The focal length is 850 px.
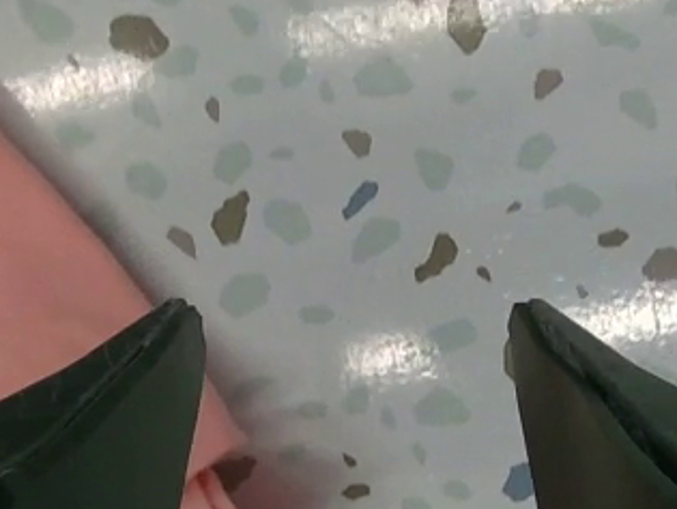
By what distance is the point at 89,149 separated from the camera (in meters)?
0.30

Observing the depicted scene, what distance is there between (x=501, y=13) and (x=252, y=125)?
0.305 feet

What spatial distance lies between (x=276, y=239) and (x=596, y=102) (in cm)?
12.0

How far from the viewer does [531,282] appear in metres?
0.29

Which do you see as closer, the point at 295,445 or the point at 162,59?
the point at 162,59

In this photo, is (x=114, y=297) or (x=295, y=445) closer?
(x=114, y=297)

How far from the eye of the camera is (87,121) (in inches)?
11.82

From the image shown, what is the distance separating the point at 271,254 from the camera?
0.993ft

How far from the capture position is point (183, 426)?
0.448ft

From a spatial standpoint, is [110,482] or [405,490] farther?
[405,490]

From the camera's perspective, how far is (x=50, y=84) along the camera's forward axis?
0.30 metres

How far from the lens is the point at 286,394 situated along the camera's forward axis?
1.024 ft

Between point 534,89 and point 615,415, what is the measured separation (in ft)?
0.68

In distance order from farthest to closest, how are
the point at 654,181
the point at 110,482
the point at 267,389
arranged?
the point at 267,389, the point at 654,181, the point at 110,482

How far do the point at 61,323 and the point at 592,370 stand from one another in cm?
22.3

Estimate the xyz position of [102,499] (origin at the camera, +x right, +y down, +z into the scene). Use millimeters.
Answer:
(-26, 27, 95)

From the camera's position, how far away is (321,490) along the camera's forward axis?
0.32 m

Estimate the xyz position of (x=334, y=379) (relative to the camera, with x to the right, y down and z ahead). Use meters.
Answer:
(-0.001, 0.045, 0.309)

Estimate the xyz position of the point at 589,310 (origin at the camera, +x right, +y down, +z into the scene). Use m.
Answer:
(0.088, 0.019, 0.295)

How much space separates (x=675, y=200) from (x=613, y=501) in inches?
8.51

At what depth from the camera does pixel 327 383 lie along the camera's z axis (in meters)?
0.31

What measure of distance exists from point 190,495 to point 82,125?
0.13 m

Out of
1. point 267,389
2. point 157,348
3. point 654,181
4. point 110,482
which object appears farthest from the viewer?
point 267,389
